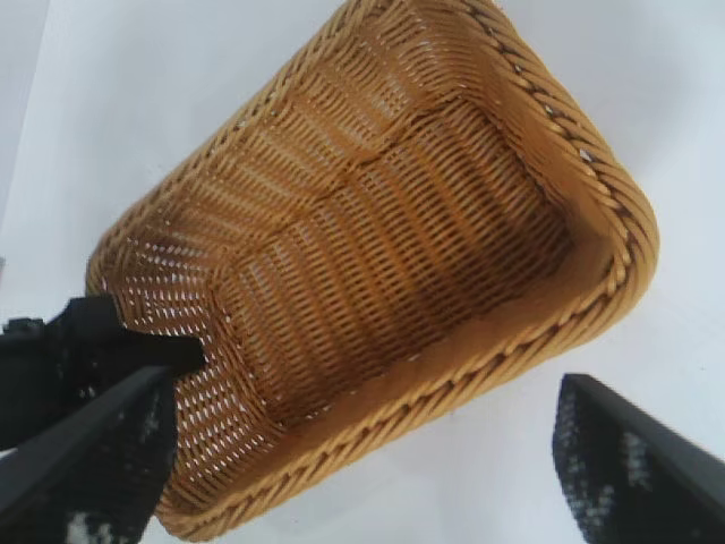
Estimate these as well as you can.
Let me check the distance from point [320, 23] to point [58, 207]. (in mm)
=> 341 mm.
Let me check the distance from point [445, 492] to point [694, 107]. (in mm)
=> 236 mm.
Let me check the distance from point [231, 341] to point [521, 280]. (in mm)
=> 199 mm.
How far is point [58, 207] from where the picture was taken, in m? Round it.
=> 0.59 m.
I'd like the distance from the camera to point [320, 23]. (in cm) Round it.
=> 43 cm.
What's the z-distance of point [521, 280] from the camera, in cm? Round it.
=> 31 cm.
